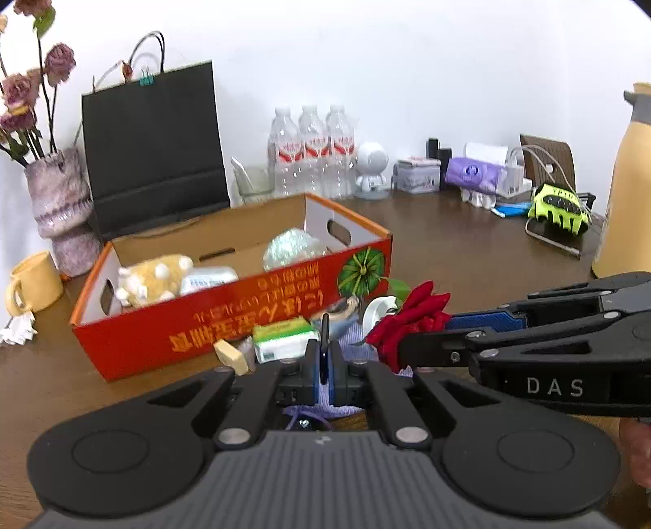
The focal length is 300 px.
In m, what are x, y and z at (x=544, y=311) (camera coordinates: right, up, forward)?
(0.134, -0.023, 0.148)

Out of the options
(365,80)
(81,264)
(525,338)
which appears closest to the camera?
(525,338)

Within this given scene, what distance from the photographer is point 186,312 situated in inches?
9.54

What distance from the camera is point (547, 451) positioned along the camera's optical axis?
1.69 inches

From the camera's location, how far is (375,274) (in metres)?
0.32

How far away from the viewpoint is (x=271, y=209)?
47.4 cm

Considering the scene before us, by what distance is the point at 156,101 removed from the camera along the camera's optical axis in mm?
401

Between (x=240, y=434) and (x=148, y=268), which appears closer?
(x=240, y=434)

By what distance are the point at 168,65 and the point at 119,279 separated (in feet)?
1.48

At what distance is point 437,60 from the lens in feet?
2.19

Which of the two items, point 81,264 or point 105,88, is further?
point 81,264

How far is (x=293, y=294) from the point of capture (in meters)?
0.28

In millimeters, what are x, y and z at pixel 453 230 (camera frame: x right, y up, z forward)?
(231, 77, 508)

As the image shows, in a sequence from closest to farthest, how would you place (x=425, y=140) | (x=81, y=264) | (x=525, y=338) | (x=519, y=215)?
(x=525, y=338), (x=81, y=264), (x=519, y=215), (x=425, y=140)

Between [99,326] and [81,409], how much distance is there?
0.09m

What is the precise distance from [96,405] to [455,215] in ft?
2.16

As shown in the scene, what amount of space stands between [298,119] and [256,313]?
1.669ft

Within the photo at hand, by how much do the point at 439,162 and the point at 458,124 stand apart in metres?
0.20

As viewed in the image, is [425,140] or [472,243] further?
[425,140]

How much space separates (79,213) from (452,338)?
597 millimetres

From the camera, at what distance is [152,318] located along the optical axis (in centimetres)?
23.0

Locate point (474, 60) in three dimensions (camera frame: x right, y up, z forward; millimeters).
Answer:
(475, 671, 699)

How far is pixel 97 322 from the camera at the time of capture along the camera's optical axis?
0.20m
